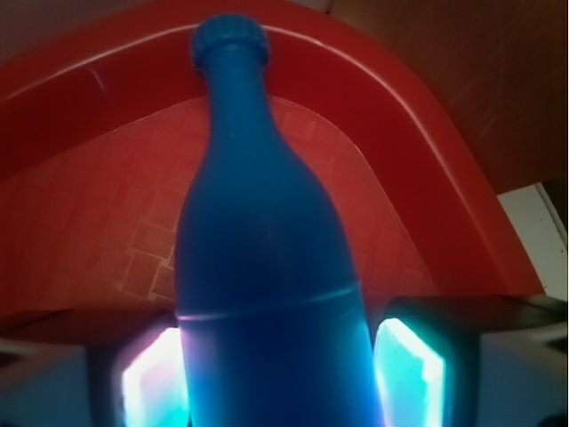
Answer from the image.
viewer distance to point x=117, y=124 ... 0.076 meters
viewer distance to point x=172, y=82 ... 0.075 meters
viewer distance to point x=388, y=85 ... 0.070 meters
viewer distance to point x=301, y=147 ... 0.080 meters
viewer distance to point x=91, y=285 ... 0.068 meters
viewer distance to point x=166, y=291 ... 0.069 meters
